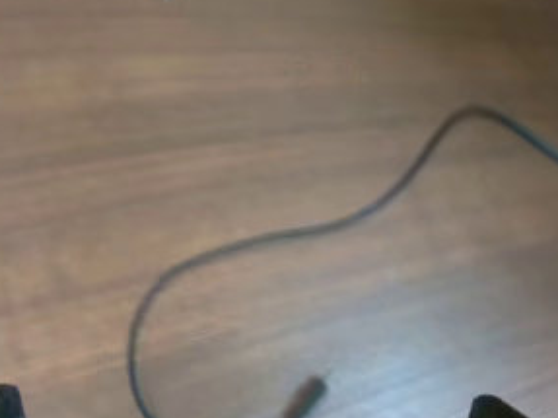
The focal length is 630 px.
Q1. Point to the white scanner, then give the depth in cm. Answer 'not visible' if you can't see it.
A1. not visible

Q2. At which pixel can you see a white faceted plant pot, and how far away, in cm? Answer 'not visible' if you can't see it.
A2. not visible

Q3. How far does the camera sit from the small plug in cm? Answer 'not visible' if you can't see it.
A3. 46.0 cm

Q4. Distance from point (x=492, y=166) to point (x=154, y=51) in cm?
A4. 37.5 cm

